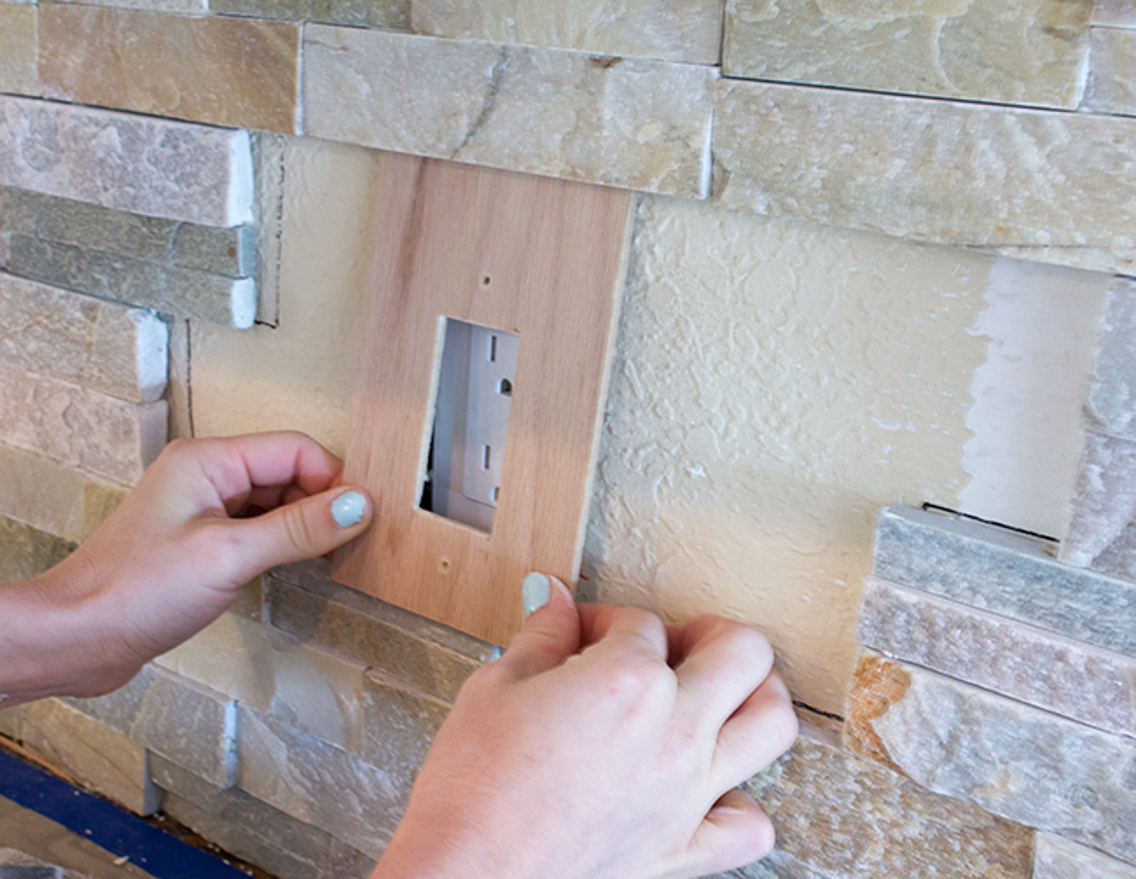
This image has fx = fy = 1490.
Prompt: Depth estimate for the cut stone piece at 512,109, please. Report lengths in centimetres.
Response: 46.7

Prompt: depth from camera for the outlet slot
Report lengths in centimetres.
Response: 51.9

Prompt: How far does the light wood template lie from the point of view of this shot? Report lengths in centimetres.
Response: 48.5

Prompt: Longest side of the outlet slot — how long? Report lengths in centimetres.
Response: 6.8

